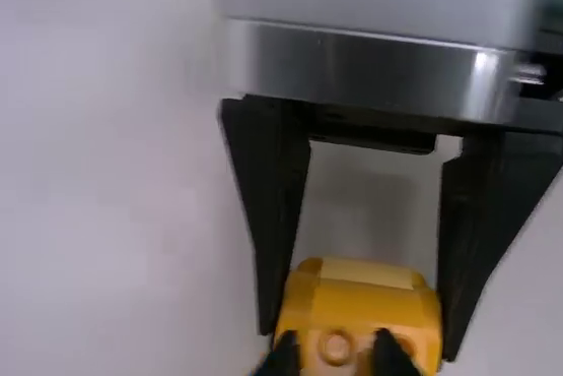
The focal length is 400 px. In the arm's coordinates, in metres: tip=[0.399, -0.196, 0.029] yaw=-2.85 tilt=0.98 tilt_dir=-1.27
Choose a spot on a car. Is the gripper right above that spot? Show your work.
Car: at (361, 313)
Spot straight below the gripper: (335, 359)
Error right in the picture: about 0.008 m
Error up in the picture: about 0.012 m
Picture right, in the arm's axes = (cos(yaw), sin(yaw)) = (cos(-2.85), sin(-2.85)) = (-0.958, -0.287)
Picture up, in the arm's axes = (-sin(yaw), cos(yaw)) = (0.287, -0.958)
Move = error right * picture right + error up * picture up = 0.008 * (-0.958, -0.287) + 0.012 * (0.287, -0.958) = (-0.004, -0.014) m
Goal = tip + move = (0.399, -0.196) + (-0.004, -0.014) = (0.395, -0.210) m
Distance to move = sqrt((-0.004)^2 + (-0.014)^2) = 0.015 m
Lined up (within 0.02 m)? 0.015 < 0.02, so yes
